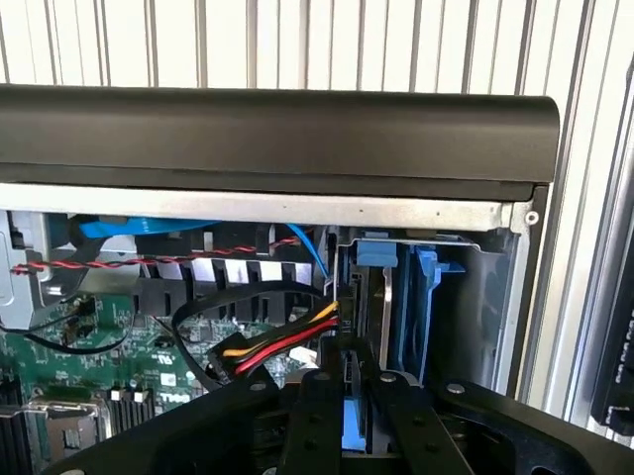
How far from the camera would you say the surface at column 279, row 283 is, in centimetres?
Somewhere near 22 centimetres.
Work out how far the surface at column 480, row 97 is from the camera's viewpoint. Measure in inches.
5 inches or so.
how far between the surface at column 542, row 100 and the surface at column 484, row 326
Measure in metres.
0.10 metres or so.
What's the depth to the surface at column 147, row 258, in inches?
Its depth is about 9 inches.
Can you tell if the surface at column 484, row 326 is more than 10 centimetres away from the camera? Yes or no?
Yes.
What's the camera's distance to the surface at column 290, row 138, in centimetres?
Around 14 centimetres.
